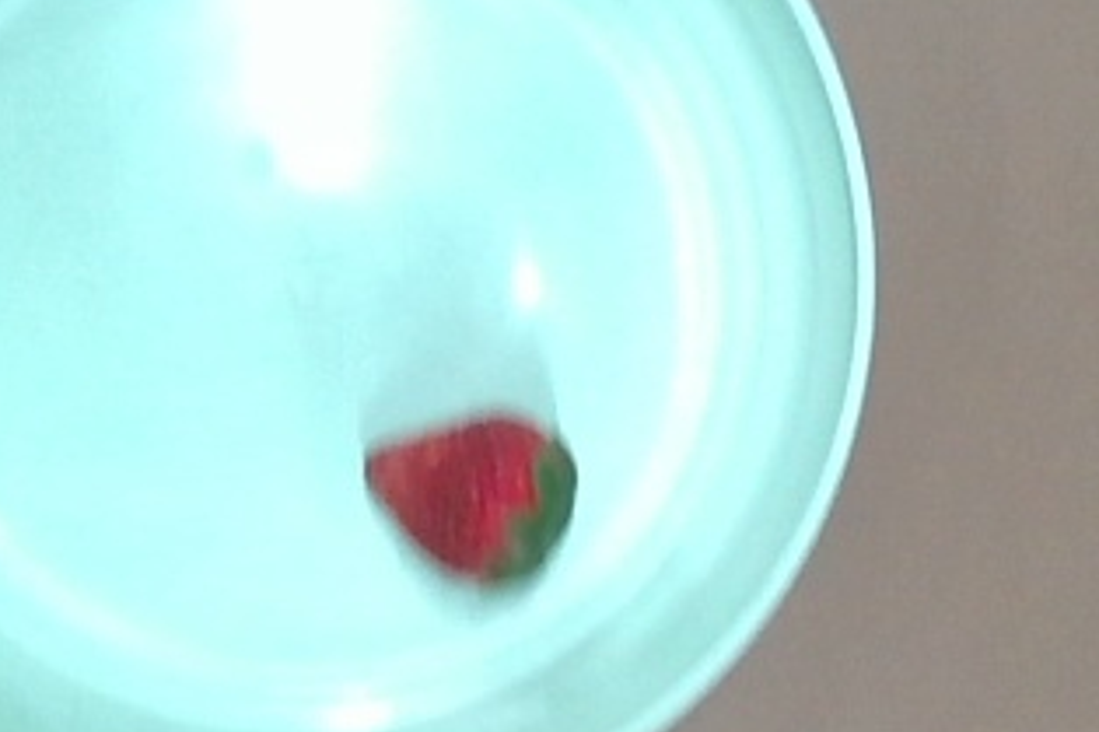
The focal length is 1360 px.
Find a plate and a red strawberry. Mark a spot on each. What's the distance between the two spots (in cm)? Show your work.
Plate: pixel (218, 71), depth: about 24.1 cm
Red strawberry: pixel (477, 488), depth: about 24.1 cm
Difference in the image plane: about 8.8 cm
Depth difference = 24.1 - 24.1 = 0.0 cm
Distance = sqrt(difference in the image plane^2 + depth difference^2) = sqrt(8.8^2 + 0.0^2) = 8.8 cm
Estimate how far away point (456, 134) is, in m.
0.25
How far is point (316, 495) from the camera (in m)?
0.25
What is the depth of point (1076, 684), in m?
0.30
